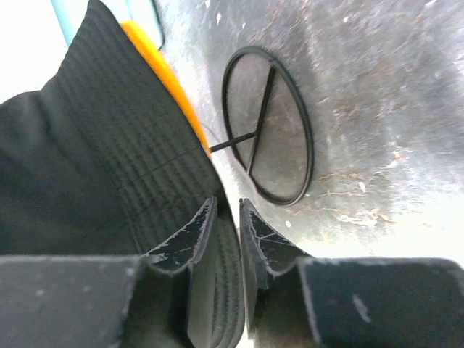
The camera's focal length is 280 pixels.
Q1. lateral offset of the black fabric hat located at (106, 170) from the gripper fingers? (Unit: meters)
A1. 0.063 m to the left.

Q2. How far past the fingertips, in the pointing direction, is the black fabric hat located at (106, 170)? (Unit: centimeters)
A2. 1.3 cm.

